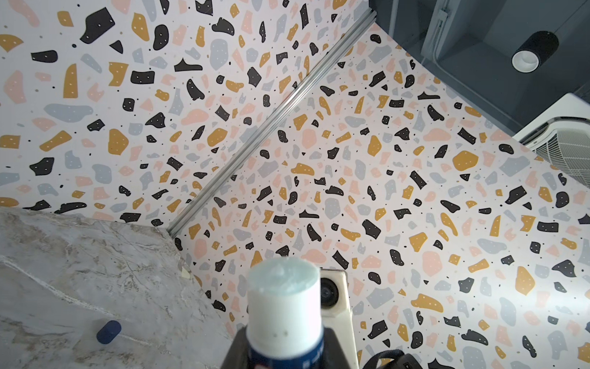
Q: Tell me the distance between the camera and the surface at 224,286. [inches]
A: 30 in
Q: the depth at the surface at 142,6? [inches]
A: 17 in
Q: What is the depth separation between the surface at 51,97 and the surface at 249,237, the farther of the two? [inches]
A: 15 in
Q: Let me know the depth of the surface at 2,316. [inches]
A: 12 in
